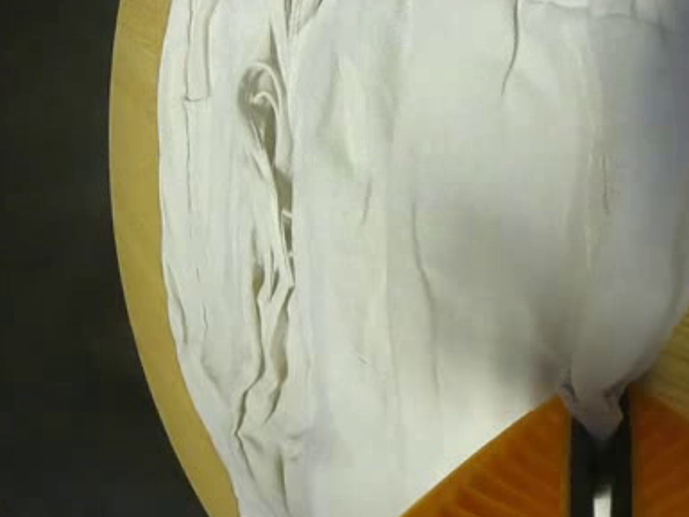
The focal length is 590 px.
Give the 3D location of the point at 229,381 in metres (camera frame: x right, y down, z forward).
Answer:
(-0.071, 0.080, 0.324)

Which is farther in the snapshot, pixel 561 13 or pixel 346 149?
pixel 346 149

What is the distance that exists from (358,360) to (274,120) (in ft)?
0.34

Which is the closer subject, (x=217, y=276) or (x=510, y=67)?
(x=510, y=67)

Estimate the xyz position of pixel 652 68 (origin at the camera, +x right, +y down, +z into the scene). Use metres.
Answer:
(0.057, -0.041, 0.091)

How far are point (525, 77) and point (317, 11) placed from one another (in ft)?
0.30

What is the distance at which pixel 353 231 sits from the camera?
7.23 inches

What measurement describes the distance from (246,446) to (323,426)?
117 mm

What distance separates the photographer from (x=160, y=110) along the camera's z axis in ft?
1.09

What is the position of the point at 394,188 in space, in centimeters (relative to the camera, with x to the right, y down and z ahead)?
(1.4, -2.2, 16.3)

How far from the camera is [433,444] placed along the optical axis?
0.18 meters

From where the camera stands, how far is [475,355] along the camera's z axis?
155 millimetres

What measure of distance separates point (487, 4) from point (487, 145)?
0.04 meters

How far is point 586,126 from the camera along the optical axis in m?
0.11

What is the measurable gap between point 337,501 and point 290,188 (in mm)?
168

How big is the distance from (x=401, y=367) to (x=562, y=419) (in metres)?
0.07

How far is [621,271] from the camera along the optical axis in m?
0.11

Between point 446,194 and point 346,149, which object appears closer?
point 446,194

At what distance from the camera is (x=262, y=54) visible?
21.6 centimetres

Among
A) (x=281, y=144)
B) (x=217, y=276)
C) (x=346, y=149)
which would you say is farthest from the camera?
(x=217, y=276)

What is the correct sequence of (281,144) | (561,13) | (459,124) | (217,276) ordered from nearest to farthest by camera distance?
(561,13) < (459,124) < (281,144) < (217,276)

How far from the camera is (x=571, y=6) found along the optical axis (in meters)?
0.10

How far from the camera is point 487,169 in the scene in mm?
133
